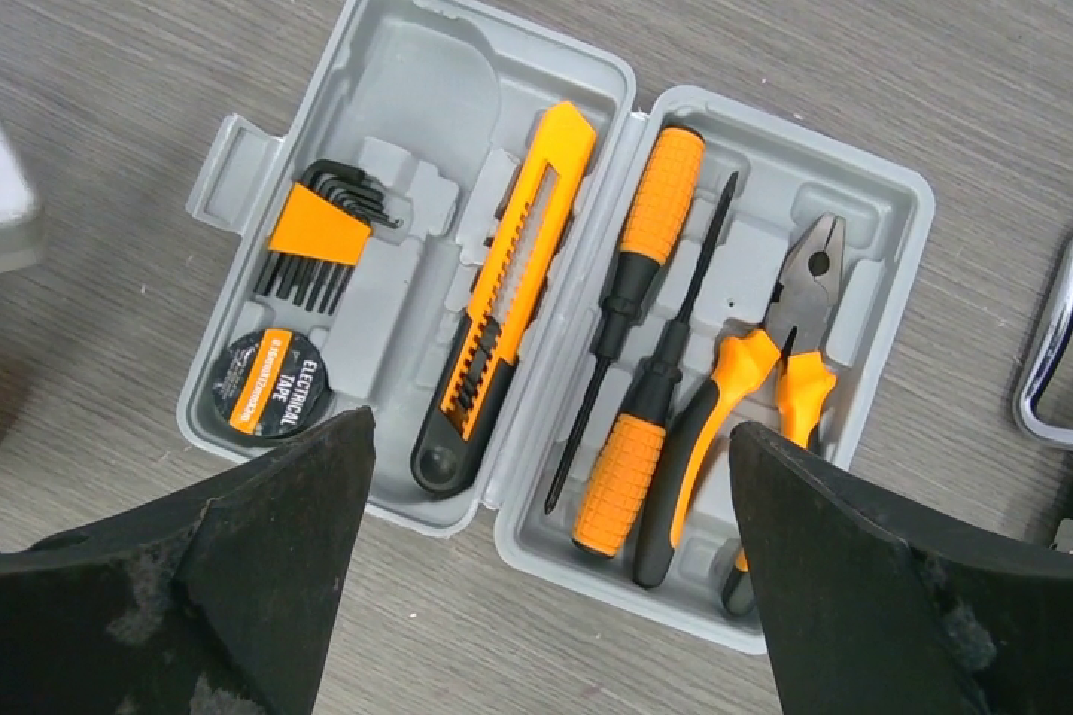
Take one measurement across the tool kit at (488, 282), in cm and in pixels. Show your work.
Real size ≈ 26.7 cm
Edges: (201, 172), (863, 426)
Size in pixels = sqrt((863 - 201)^2 + (426 - 172)^2) = 709 px
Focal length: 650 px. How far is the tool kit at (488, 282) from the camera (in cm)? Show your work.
Depth = focal length * real size / size in pixels = 650 * 26.7 / 709 = 24.5 cm
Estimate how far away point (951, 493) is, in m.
0.273
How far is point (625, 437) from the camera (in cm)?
24.8
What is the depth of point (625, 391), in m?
0.254
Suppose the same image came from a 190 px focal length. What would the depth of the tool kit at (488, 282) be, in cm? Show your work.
Depth = focal length * real size / size in pixels = 190 * 26.7 / 709 = 7.2 cm
